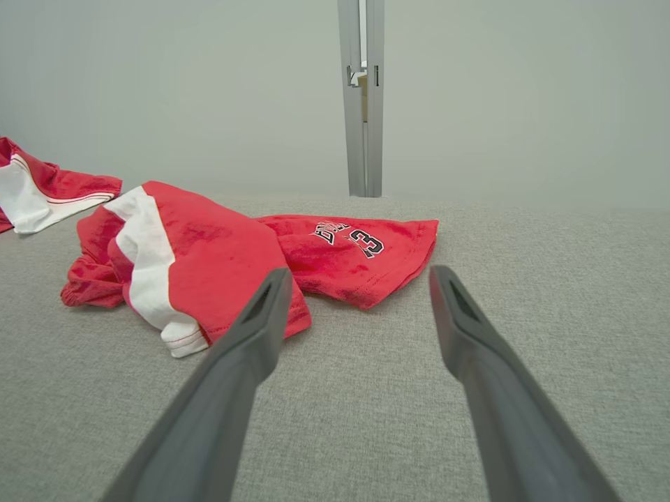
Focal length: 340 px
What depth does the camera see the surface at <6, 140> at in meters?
That's 0.465m.
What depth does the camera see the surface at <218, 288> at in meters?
That's 0.240m.
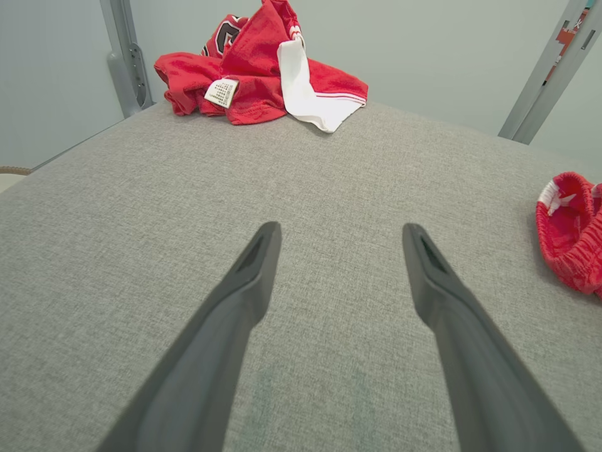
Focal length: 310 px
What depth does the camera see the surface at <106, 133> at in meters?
That's 0.319m.
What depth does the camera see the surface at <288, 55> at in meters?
That's 0.313m.
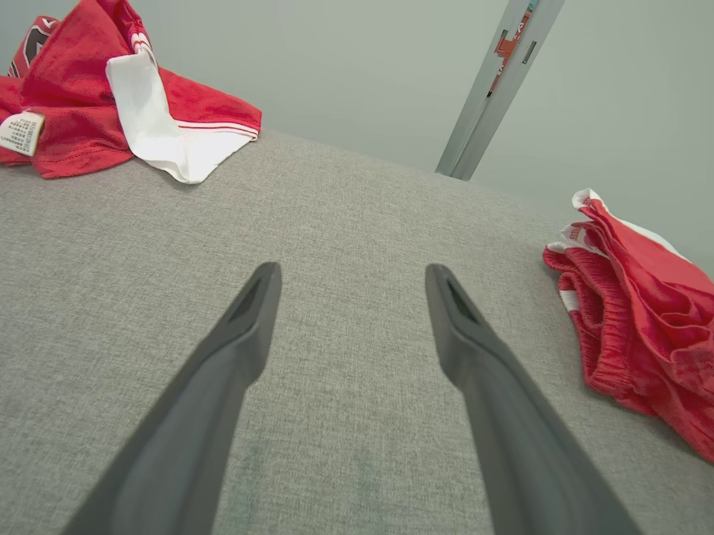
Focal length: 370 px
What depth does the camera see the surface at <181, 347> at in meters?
That's 0.176m.
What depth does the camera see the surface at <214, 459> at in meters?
That's 0.064m.
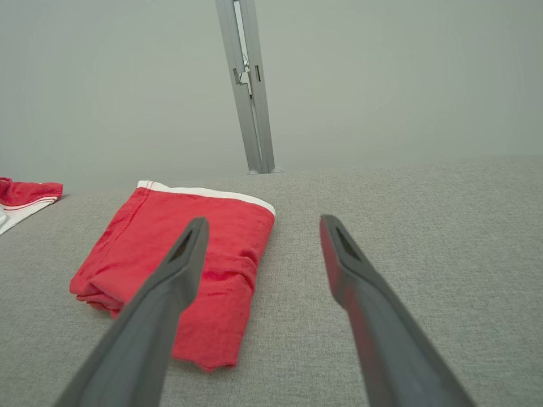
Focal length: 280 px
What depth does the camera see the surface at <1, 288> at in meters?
That's 0.284m.
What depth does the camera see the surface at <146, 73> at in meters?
That's 0.668m.
